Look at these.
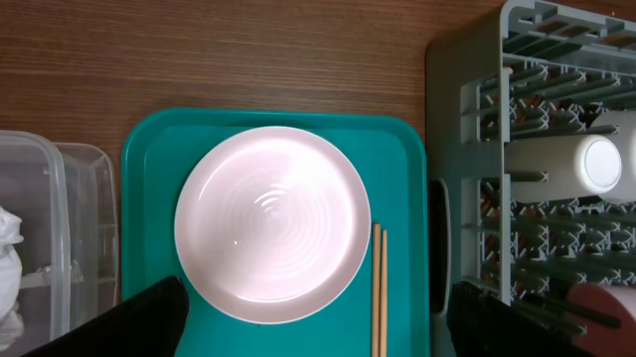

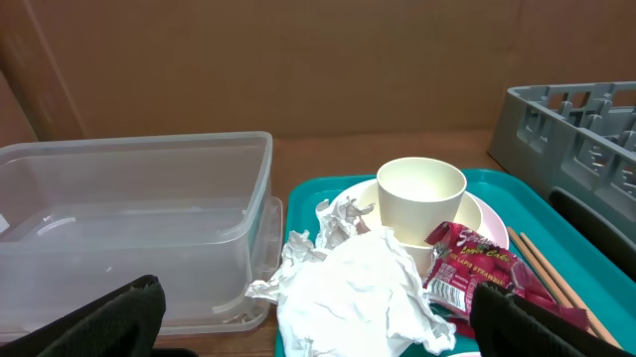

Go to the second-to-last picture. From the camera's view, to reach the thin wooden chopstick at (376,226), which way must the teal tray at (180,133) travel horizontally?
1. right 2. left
1.
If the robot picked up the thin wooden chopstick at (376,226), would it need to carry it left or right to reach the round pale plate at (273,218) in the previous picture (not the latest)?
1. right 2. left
2.
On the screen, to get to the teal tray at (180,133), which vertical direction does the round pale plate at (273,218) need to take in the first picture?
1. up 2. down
1.
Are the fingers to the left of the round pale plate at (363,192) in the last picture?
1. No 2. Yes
2.
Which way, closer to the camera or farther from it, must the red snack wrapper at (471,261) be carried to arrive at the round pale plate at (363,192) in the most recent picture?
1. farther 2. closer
1.
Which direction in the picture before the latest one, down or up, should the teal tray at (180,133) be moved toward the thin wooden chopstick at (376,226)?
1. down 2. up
1.
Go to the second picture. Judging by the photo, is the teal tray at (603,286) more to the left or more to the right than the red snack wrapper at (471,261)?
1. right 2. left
1.
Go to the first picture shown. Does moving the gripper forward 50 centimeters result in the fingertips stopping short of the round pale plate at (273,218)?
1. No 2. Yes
1.
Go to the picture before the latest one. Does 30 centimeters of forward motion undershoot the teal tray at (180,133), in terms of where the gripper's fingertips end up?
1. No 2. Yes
1.
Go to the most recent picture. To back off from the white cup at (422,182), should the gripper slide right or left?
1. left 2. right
1.
